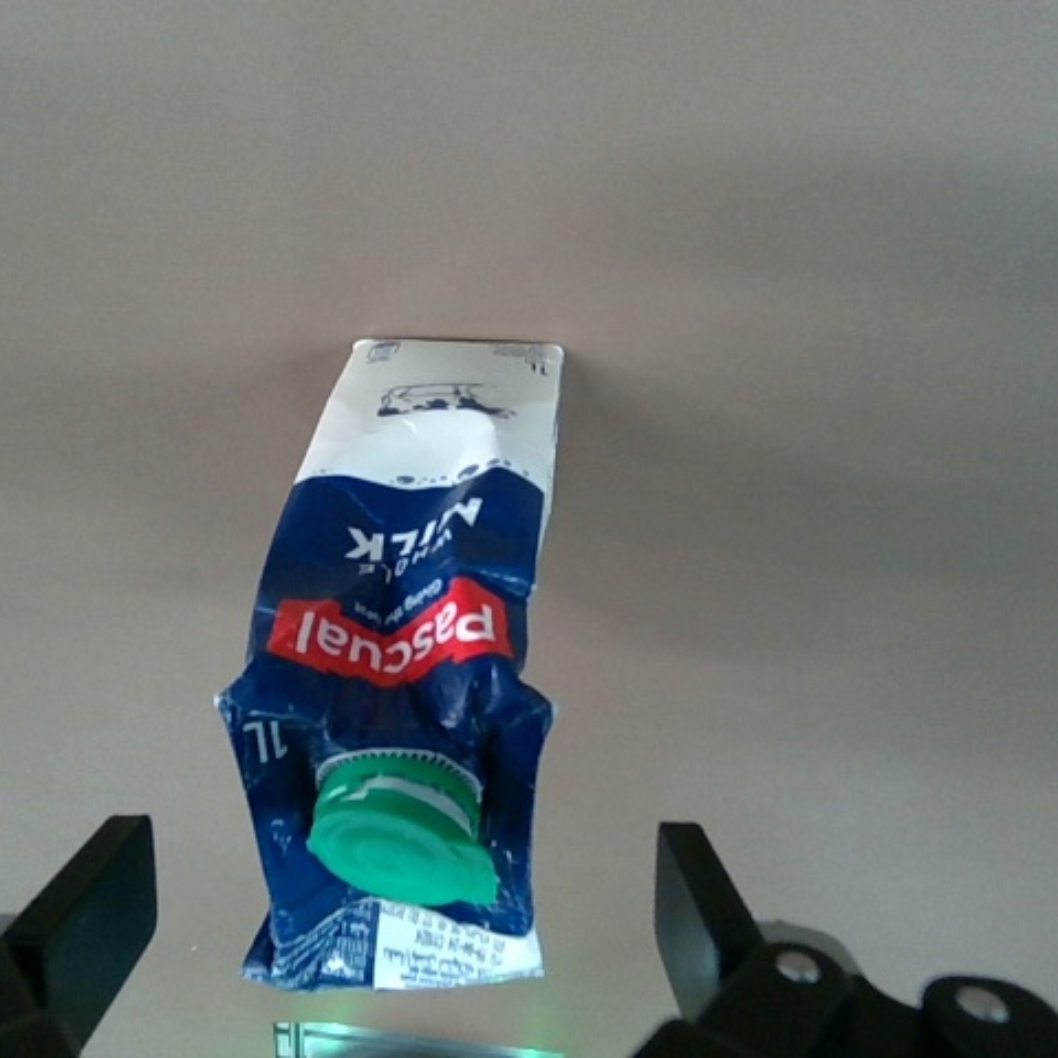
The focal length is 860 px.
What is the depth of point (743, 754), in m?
0.396
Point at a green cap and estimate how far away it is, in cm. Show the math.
Position in the image: (393, 832)
Endpoints: (314, 827), (477, 827)
Span in the image = 477 - 314 = 163 px
True span ≈ 2.8 cm
Distance from the camera = focal length × true span / span in the image = 860 × 2.8 / 163 = 14.8 cm
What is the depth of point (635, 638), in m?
0.364
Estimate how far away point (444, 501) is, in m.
0.204
